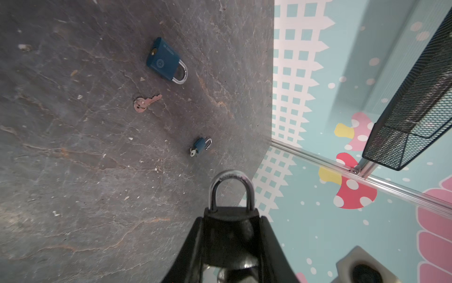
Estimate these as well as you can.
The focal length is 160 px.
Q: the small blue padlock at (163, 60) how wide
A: about 3.8 centimetres
